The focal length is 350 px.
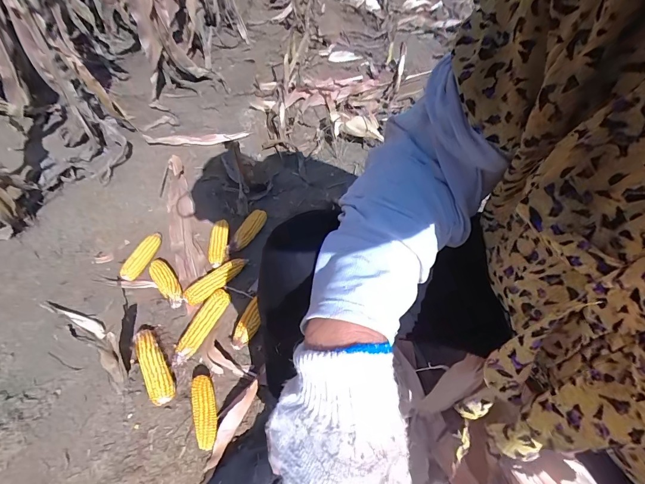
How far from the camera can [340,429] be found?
219 mm

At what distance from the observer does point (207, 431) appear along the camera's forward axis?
62.9cm

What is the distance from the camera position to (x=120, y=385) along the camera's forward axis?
684 millimetres

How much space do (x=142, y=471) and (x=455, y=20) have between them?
2684mm

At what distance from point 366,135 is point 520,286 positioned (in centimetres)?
113.7

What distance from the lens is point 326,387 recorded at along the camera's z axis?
0.224 metres

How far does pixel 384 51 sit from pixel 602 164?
6.387 feet

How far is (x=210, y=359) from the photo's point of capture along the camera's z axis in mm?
734

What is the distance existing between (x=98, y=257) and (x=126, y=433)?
18.58 inches

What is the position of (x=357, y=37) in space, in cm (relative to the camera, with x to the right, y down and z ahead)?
(19.3, -113.3, 193.1)

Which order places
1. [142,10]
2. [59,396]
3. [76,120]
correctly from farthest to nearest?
[142,10], [76,120], [59,396]

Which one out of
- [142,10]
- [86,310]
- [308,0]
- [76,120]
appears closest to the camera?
[86,310]

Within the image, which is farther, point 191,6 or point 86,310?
point 191,6

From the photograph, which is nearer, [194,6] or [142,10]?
[142,10]

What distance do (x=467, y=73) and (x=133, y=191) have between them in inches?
42.92

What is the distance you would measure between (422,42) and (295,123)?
1.259 metres

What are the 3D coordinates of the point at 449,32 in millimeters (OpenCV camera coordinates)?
(783, -1288, 2146)

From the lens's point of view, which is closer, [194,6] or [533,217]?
[533,217]

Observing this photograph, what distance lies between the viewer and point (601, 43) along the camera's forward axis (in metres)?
0.187

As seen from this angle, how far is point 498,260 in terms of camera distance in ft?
1.044

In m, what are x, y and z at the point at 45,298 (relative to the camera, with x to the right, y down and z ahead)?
(-0.665, 0.137, 0.837)

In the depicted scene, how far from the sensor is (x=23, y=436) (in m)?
0.633

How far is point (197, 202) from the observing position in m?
1.080
